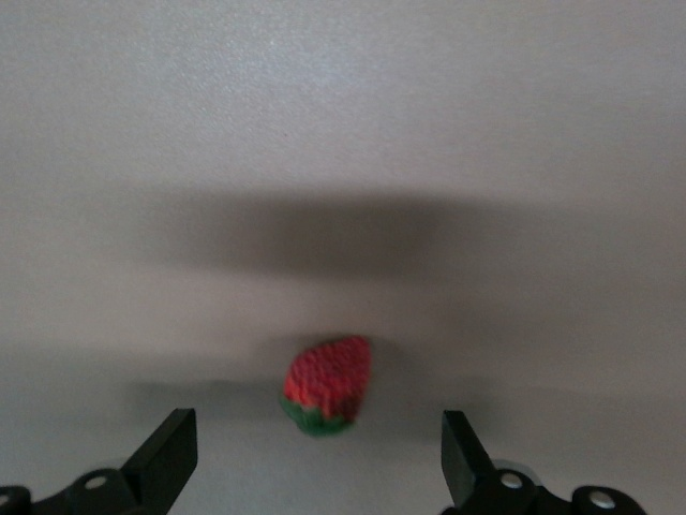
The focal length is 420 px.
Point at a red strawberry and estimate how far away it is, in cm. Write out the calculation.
Location: (327, 378)
Endpoints: (309, 434), (340, 340)
Size in the image = √((340 − 309)² + (434 − 340)²) = 99 px
Real size ≈ 3.5 cm
Distance = focal length × real size / size in the image = 420 × 3.5 / 99 = 14.8 cm
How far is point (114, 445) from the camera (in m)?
0.176
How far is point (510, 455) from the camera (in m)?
0.185
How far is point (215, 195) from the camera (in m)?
0.149
